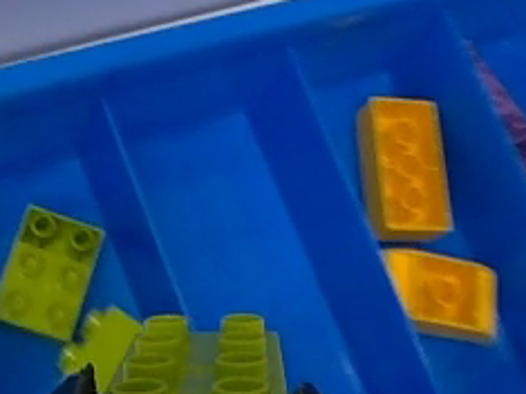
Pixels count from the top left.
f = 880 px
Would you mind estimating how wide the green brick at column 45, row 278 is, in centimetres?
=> ~3.3 centimetres
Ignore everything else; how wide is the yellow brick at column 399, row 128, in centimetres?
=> ~3.8 centimetres
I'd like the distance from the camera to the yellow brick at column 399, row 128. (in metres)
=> ~0.412 metres
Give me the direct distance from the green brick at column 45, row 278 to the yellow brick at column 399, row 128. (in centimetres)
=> ~18.1 centimetres
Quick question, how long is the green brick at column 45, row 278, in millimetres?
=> ~48 millimetres
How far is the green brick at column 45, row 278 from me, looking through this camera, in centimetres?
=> ~34.2 centimetres
